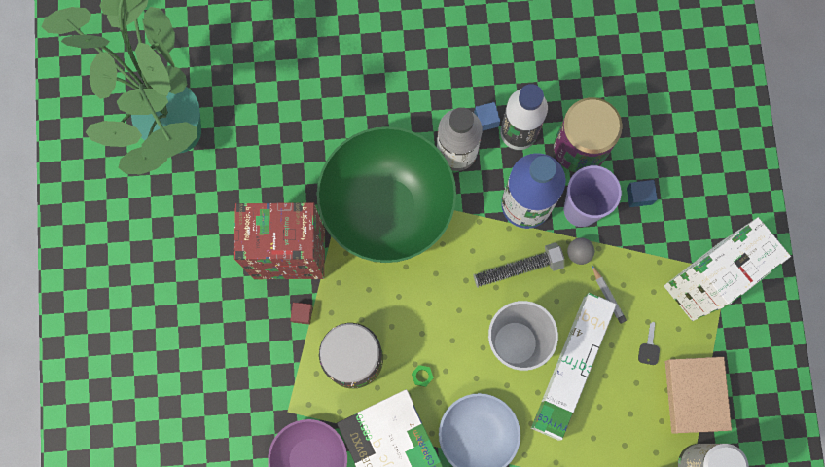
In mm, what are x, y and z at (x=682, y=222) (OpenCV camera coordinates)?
(365, -15, 1457)

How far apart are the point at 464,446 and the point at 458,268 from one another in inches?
9.22

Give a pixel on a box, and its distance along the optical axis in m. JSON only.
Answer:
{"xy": [279, 240], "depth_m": 1.283}

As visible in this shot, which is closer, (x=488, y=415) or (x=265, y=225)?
(x=265, y=225)

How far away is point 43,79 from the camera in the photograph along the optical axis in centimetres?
149.6

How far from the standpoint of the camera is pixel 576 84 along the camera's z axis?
58.83 inches

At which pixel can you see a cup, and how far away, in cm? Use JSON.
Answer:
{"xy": [591, 196], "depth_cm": 145.4}

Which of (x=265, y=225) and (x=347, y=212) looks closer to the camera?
(x=265, y=225)

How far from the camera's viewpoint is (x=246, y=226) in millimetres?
1286

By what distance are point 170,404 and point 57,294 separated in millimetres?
214

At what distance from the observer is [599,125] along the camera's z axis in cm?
136.8

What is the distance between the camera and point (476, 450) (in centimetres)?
139.4

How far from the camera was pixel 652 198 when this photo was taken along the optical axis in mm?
1432

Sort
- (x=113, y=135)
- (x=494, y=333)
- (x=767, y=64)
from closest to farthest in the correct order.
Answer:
1. (x=113, y=135)
2. (x=494, y=333)
3. (x=767, y=64)

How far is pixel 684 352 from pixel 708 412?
8.5 cm

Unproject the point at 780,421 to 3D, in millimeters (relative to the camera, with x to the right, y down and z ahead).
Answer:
(480, 246, 1406)

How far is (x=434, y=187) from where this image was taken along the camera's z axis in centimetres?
144.3

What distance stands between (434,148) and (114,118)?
0.450m

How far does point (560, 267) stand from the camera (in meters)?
1.425
